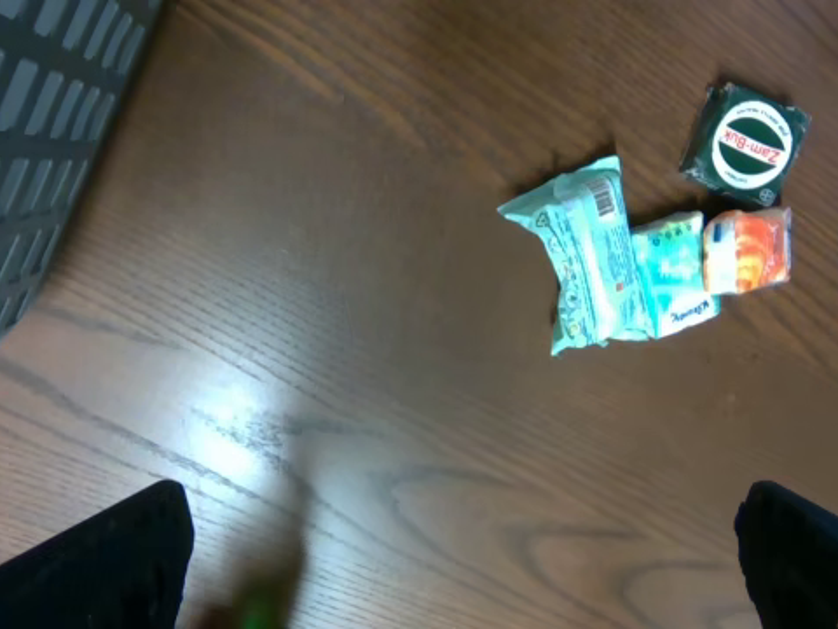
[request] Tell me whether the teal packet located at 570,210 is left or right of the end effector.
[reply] right
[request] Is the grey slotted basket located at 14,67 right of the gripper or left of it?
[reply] left
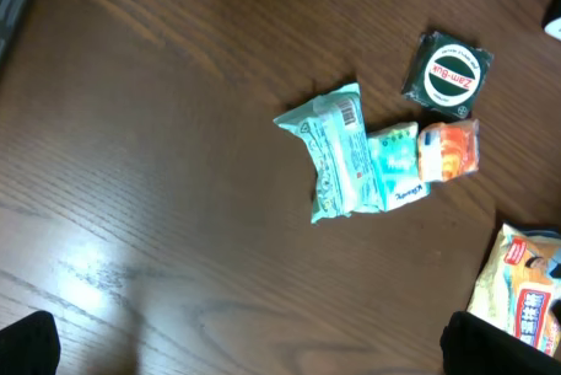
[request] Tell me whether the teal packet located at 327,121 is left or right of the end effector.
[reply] right
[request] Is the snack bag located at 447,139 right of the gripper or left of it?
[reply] right
